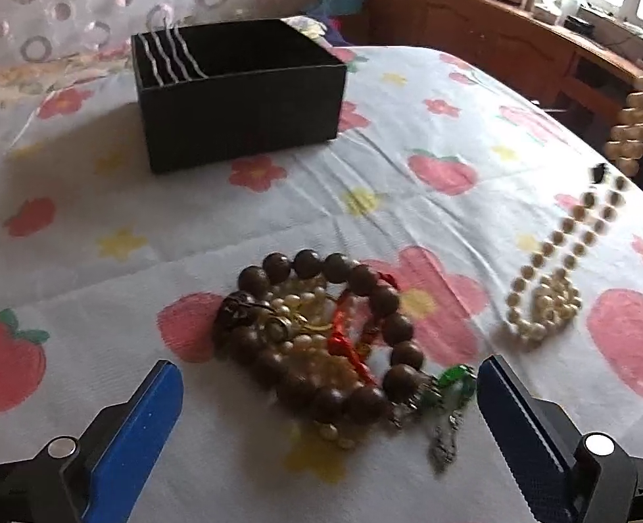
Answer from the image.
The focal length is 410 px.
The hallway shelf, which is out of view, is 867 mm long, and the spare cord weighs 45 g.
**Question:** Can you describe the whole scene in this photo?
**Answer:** A cloth printed with strawberries and flowers covers a surface holding a pile of beaded jewelry, a long strand of pale beads and an open black box. Two gripper fingers with blue inner pads reach in from the bottom of the view. Brown wooden furniture is visible in the background at the upper right.

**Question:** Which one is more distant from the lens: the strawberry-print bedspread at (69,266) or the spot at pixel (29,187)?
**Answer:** the spot at pixel (29,187)

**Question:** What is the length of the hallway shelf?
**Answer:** 867 mm

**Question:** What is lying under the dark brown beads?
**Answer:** The dark brown beads are on a white cloth printed with fruit and flowers.

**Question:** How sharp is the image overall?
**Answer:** Somewhat soft and slightly blurry

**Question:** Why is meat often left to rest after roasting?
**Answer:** Resting lets the juices settle back through the meat, so less is lost when it is sliced.

